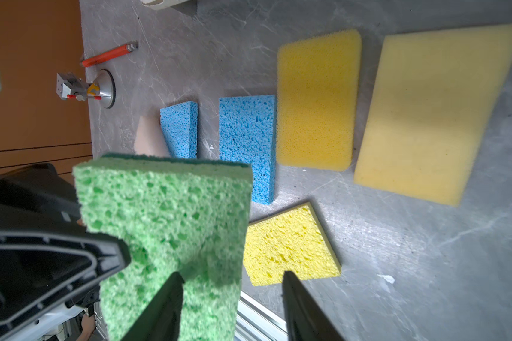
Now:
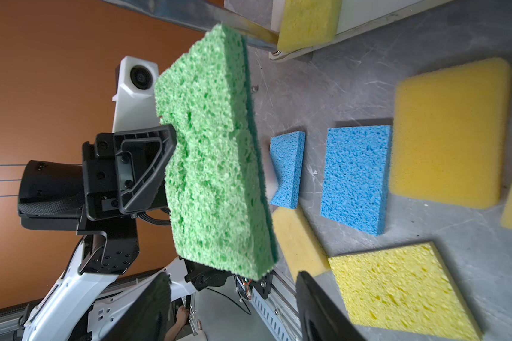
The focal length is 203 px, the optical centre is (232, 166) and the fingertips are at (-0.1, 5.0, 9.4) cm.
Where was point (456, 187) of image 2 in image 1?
[325, 154]
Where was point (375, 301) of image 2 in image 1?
[270, 262]
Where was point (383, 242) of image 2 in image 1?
[274, 209]
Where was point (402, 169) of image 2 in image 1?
[286, 140]
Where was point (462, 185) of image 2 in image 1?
[329, 152]
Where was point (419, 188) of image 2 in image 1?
[299, 157]
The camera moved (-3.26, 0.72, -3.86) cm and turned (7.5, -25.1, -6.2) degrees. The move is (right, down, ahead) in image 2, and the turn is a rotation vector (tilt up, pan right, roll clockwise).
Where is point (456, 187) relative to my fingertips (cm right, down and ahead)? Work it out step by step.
In image 1: (325, 154)
Lens distortion: small
With the camera's turn undone = (325, 154) rotated by (-7.5, 25.1, 6.2) degrees = (472, 202)
Parallax in x = 472 - 456 = 16 px
Pixels from centre = 472 - 232 = 240 px
Depth = (focal length * move right - pixels from centre * move ahead) / parallax = (203 * (-3.26) - 240 * (-3.86)) / 16 = (-661.78 - (-926.4)) / 16 = 264.62 / 16 = 16.5 cm
Right of the camera = (x - centre x) * depth / focal length = (456 - 232) * 16.5 / 203 = 18.2 cm
Down from the camera = (y - centre y) * depth / focal length = (187 - 166) * 16.5 / 203 = 1.7 cm
From the fingertips = (right, down, depth) - fingertips = (18.2, 1.7, 16.5) - (-0.1, 5.0, 9.4) = (18.3, -3.3, 7.1) cm
Would closing now pinch that exact spot? no
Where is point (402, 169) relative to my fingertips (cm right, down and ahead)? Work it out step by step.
In image 1: (286, 140)
Lens distortion: small
With the camera's turn undone = (286, 140) rotated by (-7.5, 25.1, 6.2) degrees = (403, 177)
Parallax in y = 177 - 169 = 8 px, too small to triangulate
Depth by eye ≈ 20.5 cm
Right of the camera = (x - centre x) * depth / focal length = (402 - 232) * 20.5 / 203 = 17.2 cm
Down from the camera = (y - centre y) * depth / focal length = (169 - 166) * 20.5 / 203 = 0.3 cm
From the fingertips = (right, down, depth) - fingertips = (17.2, 0.3, 20.5) - (-0.1, 5.0, 9.4) = (17.3, -4.7, 11.1) cm
Would closing now pinch that exact spot? no
